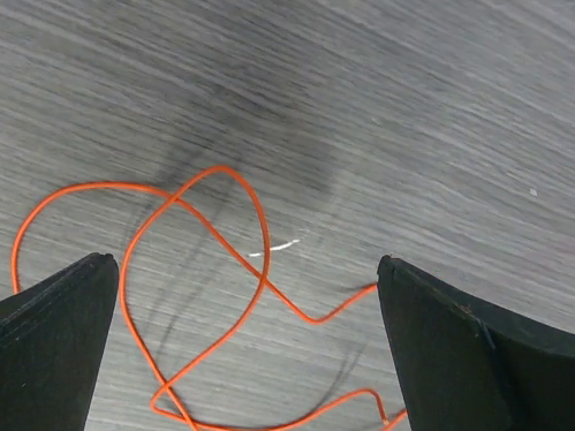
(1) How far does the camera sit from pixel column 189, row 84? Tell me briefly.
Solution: Looks like 15.6 centimetres.
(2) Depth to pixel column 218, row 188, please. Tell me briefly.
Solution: I'd estimate 17.3 centimetres.
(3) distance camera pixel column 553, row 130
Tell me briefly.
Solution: I'd say 18.7 centimetres.
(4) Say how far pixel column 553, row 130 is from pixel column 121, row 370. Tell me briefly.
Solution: 20.9 centimetres or so.
